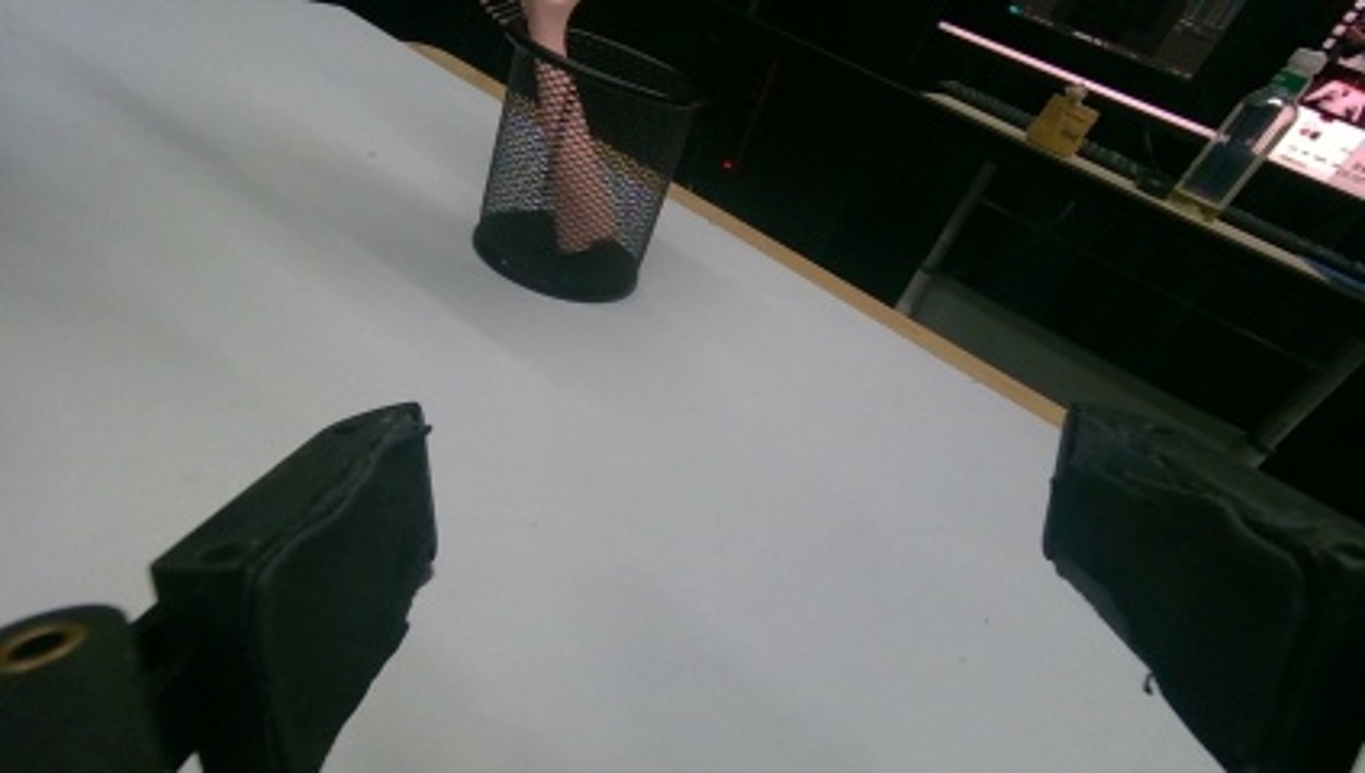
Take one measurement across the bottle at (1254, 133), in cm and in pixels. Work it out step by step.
Physical span ≈ 7.5 cm
Endpoints: (1231, 116), (1272, 147)
Apparent span = √((1272 − 1231)² + (147 − 116)²) = 51 px
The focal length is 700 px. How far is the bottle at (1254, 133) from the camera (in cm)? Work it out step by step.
Distance from the camera = focal length × physical span ÷ apparent span = 700 × 7.5 ÷ 51 = 102.9 cm
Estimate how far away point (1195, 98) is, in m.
1.329
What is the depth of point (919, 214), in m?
1.630
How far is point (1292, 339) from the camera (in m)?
1.391
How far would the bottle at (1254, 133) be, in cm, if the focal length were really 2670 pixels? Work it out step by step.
Distance from the camera = focal length × physical span ÷ apparent span = 2670 × 7.5 ÷ 51 = 392.6 cm
